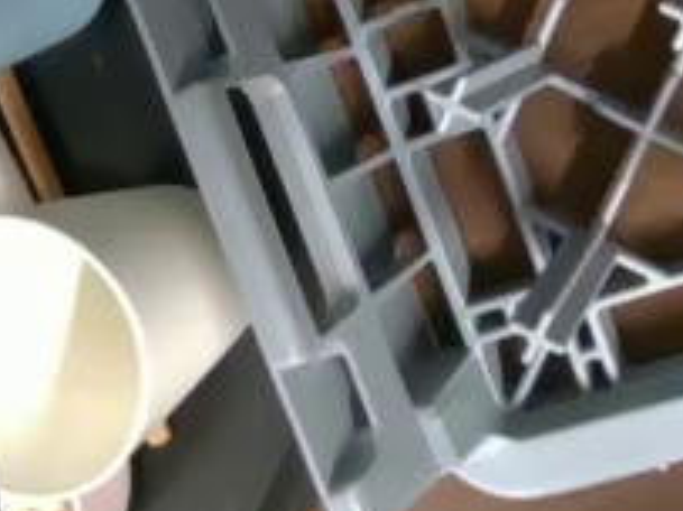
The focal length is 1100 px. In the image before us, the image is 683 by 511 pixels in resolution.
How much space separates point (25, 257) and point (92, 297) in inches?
0.84

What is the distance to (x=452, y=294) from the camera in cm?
32.0

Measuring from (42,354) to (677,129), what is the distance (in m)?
0.188

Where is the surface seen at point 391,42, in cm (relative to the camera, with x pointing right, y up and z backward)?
(1.5, 6.2, -31.4)

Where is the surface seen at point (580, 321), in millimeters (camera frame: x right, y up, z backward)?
(67, -18, -300)

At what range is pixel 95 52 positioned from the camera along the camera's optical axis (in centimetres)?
36.3

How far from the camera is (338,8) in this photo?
31.3 centimetres

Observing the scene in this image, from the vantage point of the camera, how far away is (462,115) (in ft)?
1.000

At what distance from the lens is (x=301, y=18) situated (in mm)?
308

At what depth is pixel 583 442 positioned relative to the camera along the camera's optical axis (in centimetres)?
30.4

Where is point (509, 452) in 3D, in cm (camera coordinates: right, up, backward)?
(4.8, -5.5, -31.2)

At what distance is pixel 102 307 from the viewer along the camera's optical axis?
319 mm

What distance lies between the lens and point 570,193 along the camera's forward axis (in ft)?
1.018

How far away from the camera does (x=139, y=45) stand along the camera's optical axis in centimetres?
35.6
